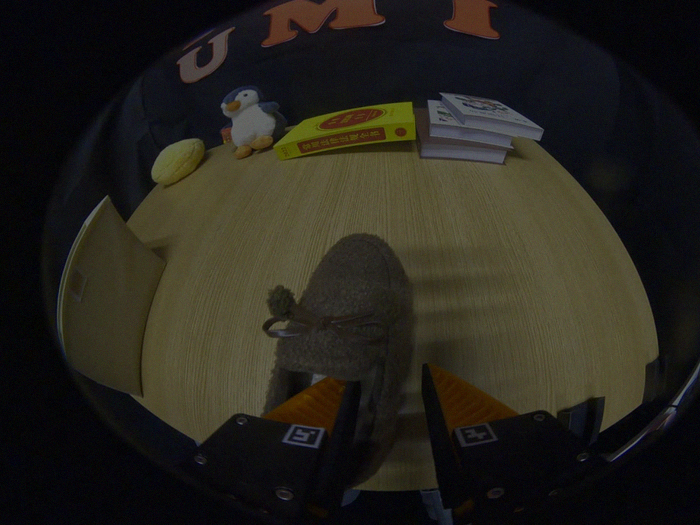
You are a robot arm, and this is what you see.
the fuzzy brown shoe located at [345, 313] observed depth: 140 mm.
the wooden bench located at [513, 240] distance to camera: 236 mm.
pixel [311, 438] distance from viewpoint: 64 mm.
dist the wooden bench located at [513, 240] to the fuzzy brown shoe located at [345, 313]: 228 mm.
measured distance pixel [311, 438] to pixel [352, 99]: 782 mm.
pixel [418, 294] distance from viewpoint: 218 mm.
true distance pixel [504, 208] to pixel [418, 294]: 193 mm.
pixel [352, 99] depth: 544 mm.
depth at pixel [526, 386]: 139 mm.
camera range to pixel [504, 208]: 268 mm.
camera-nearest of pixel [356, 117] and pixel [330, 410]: Pixel [330, 410].
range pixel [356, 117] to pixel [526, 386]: 542 mm.
